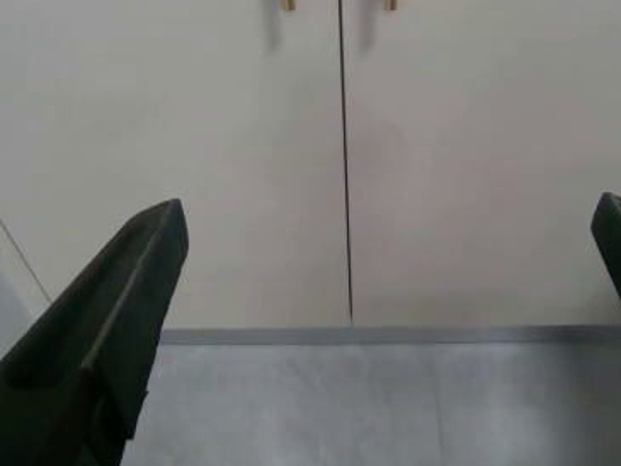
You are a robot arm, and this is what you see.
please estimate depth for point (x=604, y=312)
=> About 72.6 centimeters
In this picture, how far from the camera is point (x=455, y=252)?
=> About 66.0 centimeters
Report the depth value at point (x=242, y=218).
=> About 63.3 centimeters
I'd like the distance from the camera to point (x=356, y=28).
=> About 47.6 centimeters
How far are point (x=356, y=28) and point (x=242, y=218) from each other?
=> About 25.3 centimeters
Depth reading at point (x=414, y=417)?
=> About 77.5 centimeters
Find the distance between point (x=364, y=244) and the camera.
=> About 65.7 centimeters
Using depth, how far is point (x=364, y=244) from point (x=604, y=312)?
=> About 35.9 centimeters
